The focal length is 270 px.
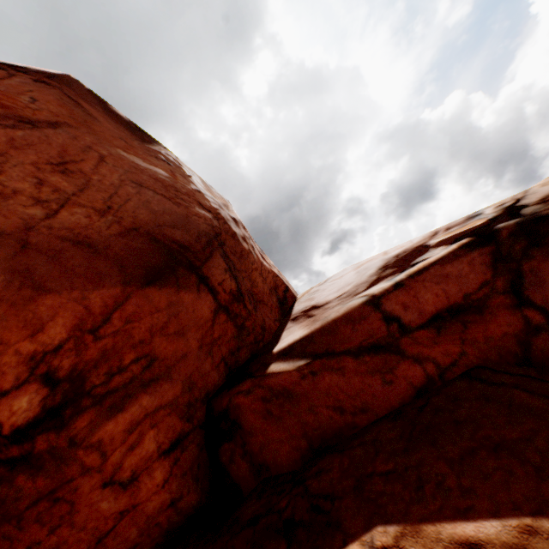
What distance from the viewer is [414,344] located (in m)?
5.43

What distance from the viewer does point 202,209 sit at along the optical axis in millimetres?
7109

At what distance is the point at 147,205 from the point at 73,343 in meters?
3.20

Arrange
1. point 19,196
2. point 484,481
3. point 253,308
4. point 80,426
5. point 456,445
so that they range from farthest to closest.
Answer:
point 253,308 > point 19,196 > point 80,426 > point 456,445 > point 484,481

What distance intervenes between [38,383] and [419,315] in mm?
6644

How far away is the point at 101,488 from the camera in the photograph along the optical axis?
13.9ft

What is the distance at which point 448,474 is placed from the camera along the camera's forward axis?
347cm

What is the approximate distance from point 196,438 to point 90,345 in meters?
2.77

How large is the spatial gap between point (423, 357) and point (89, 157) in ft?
26.8

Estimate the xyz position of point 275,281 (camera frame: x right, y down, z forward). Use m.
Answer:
(0.04, 0.25, 9.30)

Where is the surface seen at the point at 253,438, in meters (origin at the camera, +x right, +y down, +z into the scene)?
(-0.39, 3.04, 5.08)

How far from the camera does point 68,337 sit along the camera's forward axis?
407cm

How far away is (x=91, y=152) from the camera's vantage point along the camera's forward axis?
6234mm

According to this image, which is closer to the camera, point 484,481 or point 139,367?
point 484,481

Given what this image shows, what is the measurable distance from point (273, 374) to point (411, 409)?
2.55 meters

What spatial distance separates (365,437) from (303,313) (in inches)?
156

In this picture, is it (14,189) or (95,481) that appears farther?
(14,189)

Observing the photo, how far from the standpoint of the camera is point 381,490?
3631 mm

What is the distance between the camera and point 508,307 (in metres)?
5.25

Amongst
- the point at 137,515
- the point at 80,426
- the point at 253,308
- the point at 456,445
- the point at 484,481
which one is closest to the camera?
the point at 484,481

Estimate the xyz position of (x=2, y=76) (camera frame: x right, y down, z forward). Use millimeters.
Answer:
(-6577, -4775, 6629)

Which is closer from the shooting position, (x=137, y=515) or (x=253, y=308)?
(x=137, y=515)

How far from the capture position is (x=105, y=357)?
14.1ft
